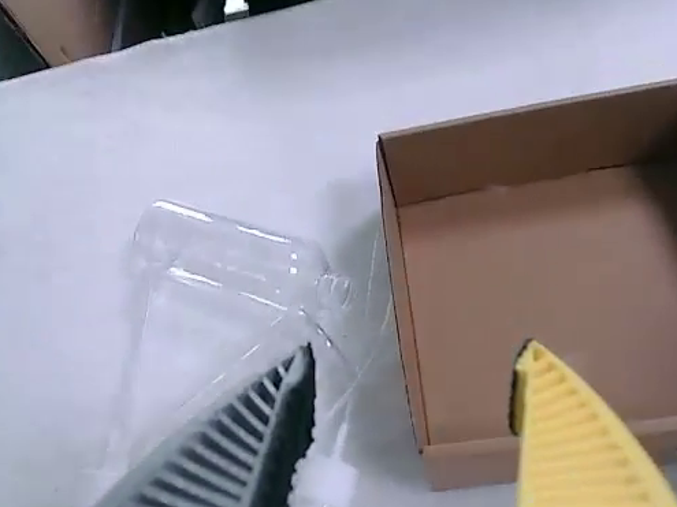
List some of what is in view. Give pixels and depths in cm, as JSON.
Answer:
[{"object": "bottle", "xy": [215, 256], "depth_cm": 32.7}]

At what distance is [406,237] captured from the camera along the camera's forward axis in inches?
12.08

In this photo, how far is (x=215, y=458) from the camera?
0.09 meters

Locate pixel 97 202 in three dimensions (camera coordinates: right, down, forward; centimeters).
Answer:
(-14.0, -3.0, 36.4)

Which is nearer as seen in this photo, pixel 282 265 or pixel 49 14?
pixel 282 265

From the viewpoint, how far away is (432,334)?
0.28 metres

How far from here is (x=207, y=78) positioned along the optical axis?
0.41m

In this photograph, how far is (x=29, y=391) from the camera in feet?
1.00

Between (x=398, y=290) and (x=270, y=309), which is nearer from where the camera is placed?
(x=398, y=290)

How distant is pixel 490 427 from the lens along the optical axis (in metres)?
0.25

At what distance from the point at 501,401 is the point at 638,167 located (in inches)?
5.49

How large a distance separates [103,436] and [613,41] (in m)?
0.35

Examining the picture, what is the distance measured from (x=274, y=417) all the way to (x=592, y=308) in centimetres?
20.5

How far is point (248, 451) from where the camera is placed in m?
0.10

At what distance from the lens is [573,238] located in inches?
11.33

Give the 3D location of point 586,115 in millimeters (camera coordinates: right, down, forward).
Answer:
(110, -62, 271)

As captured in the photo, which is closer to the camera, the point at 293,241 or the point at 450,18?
the point at 293,241

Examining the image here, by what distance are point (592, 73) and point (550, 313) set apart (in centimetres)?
16.0
